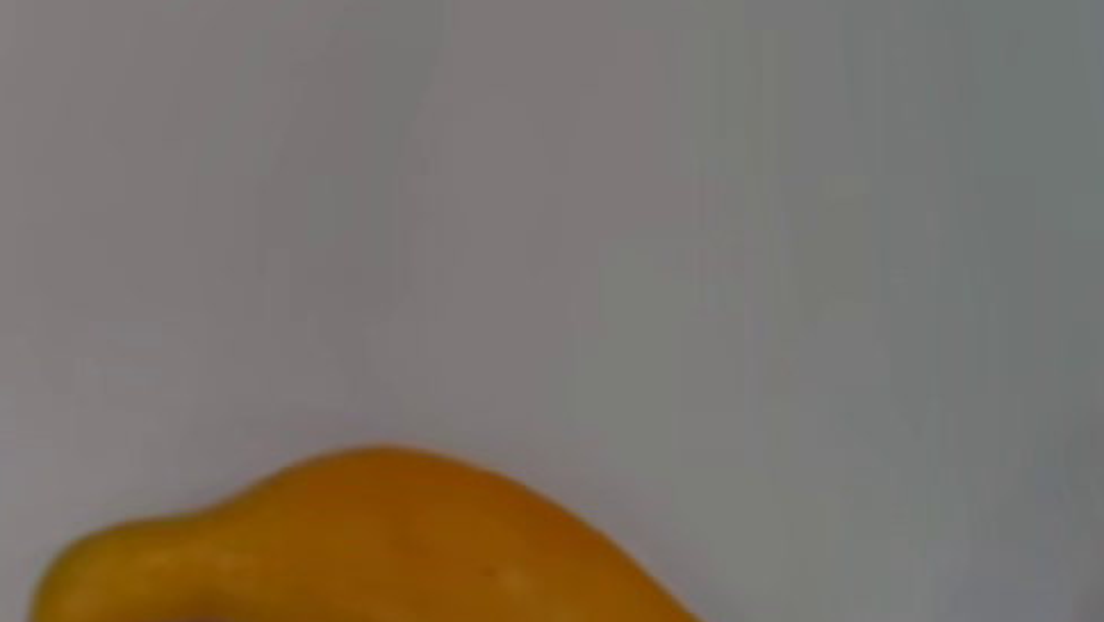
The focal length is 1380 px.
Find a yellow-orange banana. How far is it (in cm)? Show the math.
Pixel: (388, 575)
Edge pixels: (51, 566), (638, 566)
Apparent size = 638 − 51 = 587 px
Actual size ≈ 8.8 cm
Distance from the camera = focal length × actual size ÷ apparent size = 1380 × 8.8 ÷ 587 = 20.7 cm
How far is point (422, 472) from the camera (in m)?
0.22
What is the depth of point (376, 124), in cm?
27.8
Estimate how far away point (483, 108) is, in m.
0.29
